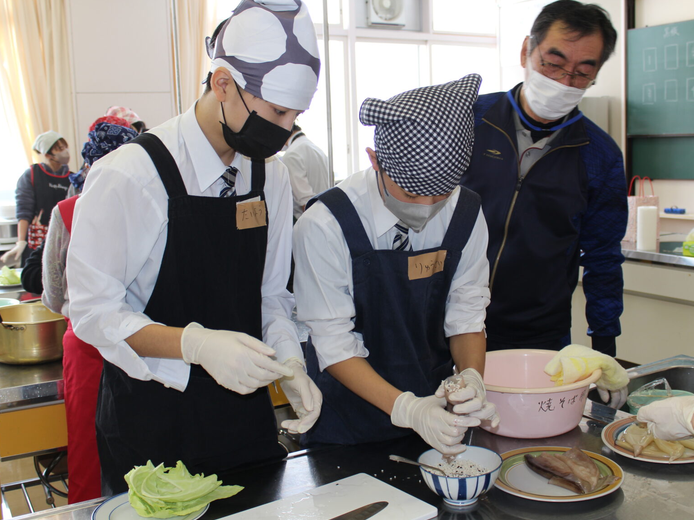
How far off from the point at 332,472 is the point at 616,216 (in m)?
1.38

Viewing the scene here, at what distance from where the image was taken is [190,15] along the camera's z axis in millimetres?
6809

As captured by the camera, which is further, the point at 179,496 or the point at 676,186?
the point at 676,186

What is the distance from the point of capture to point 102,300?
1.34m

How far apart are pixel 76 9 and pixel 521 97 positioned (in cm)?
511

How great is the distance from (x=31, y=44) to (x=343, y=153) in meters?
3.44

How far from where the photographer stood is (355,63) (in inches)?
301

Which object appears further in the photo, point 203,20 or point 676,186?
point 203,20

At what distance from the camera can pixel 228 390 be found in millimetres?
1542

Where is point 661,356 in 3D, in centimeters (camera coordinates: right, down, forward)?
(191, 58, 390)

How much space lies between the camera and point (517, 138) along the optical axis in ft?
7.03

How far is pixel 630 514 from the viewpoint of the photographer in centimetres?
112

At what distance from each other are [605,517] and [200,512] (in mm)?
714

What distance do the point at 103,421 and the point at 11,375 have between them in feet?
3.23

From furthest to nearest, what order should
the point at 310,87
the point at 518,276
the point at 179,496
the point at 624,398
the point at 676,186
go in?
the point at 676,186 → the point at 518,276 → the point at 624,398 → the point at 310,87 → the point at 179,496

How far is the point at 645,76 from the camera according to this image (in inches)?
217

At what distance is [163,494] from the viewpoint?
1.16m

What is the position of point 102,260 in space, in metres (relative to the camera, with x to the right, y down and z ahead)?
(-0.49, 0.00, 1.34)

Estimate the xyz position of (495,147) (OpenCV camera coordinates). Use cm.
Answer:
(47, -36, 208)

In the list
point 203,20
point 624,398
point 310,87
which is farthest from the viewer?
point 203,20

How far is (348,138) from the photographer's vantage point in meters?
7.81

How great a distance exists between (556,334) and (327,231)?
3.41 feet

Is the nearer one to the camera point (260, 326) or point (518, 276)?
point (260, 326)
